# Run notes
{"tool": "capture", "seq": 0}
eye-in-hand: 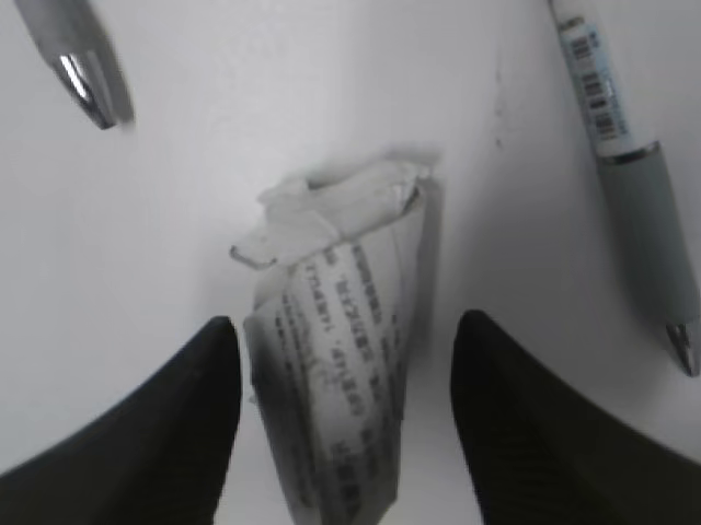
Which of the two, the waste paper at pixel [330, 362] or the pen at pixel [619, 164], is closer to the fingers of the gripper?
the waste paper
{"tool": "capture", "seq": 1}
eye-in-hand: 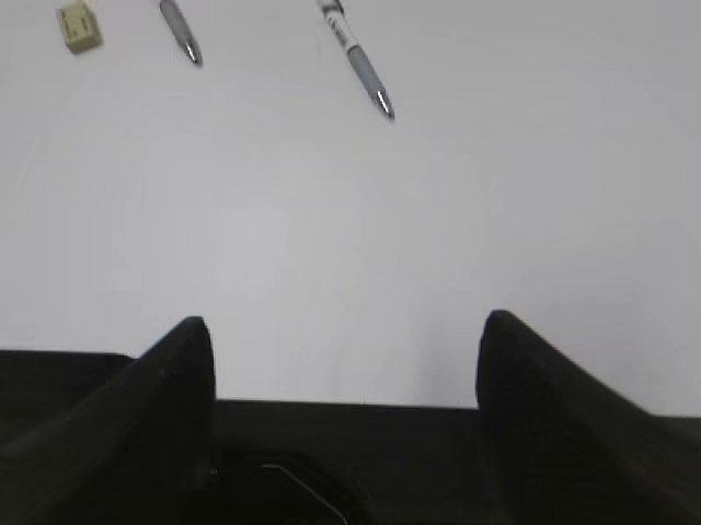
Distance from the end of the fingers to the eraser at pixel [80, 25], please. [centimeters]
36.7 centimeters
